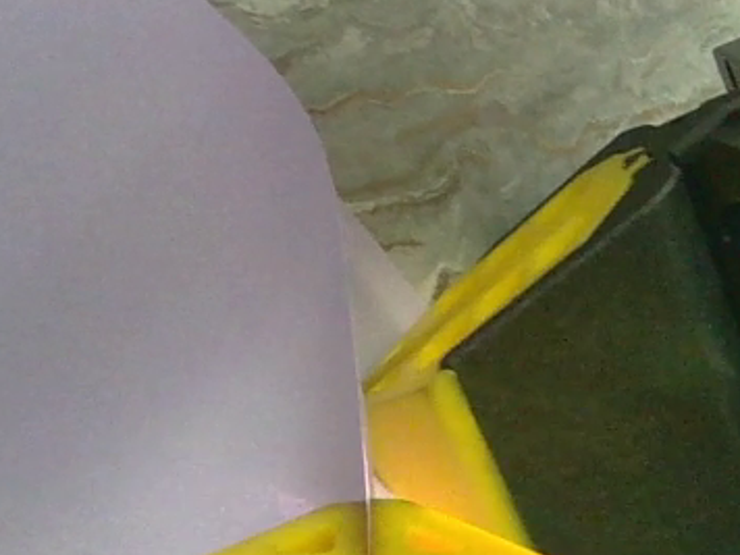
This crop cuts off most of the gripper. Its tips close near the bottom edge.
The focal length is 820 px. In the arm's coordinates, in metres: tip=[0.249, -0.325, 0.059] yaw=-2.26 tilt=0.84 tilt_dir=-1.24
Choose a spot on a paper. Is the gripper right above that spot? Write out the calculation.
Paper: at (17, 346)
Where the gripper would land: (226, 520)
Error right in the picture ≈ -0.034 m
Error up in the picture ≈ 0.025 m
Picture right, in the arm's axes = (cos(yaw), sin(yaw)) = (cos(-2.26), sin(-2.26)) = (-0.636, -0.772)
Picture up, in the arm's axes = (-sin(yaw), cos(yaw)) = (0.772, -0.636)
Move = error right × picture right + error up × picture up = -0.034 × (-0.636, -0.772) + 0.025 × (0.772, -0.636) = (0.041, 0.010) m
Target = tip + move = (0.249, -0.325) + (0.041, 0.010) = (0.290, -0.315) m
Length of the move = √(0.041² + 0.010²) = 0.042 m
Lined up (within 0.02 m)? 0.042 ≥ 0.02, so no
